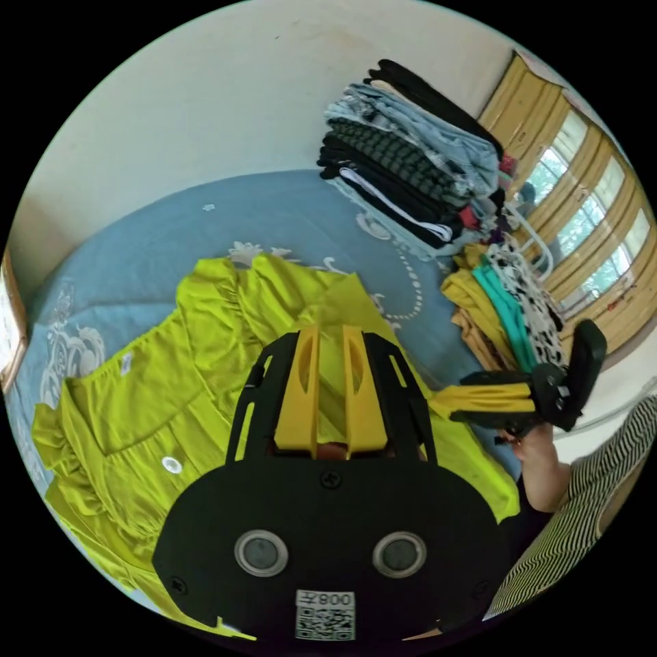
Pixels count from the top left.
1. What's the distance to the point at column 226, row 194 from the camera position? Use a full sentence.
The point at column 226, row 194 lies at roughly 0.317 m from the camera.
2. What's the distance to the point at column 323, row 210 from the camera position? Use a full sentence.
The point at column 323, row 210 lies at roughly 0.374 m from the camera.
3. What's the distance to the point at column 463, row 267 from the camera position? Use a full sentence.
The point at column 463, row 267 lies at roughly 0.369 m from the camera.
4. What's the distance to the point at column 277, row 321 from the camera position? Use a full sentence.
The point at column 277, row 321 lies at roughly 0.221 m from the camera.
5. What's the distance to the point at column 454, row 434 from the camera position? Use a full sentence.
The point at column 454, row 434 lies at roughly 0.211 m from the camera.
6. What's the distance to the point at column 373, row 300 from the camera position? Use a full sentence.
The point at column 373, row 300 lies at roughly 0.297 m from the camera.
